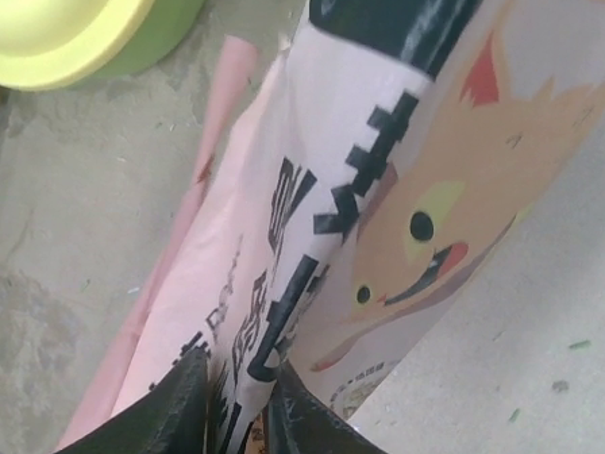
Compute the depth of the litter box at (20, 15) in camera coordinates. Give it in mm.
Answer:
196 millimetres
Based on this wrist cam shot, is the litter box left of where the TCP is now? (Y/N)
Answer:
Y
